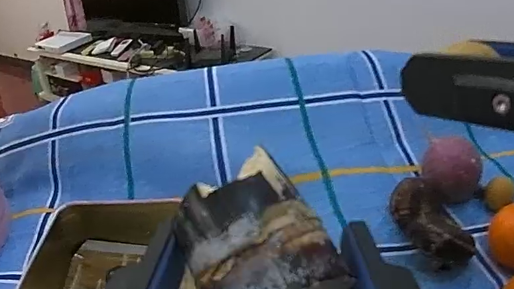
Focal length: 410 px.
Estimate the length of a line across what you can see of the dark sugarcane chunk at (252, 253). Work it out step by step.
Physical size ≈ 3.6 cm
Opposite edges: (196, 288), (316, 215)
Size in the image = √((316 − 196)² + (288 − 215)²) = 140 px
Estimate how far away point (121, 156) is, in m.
0.331
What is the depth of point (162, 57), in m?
1.601
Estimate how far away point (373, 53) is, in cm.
39.2
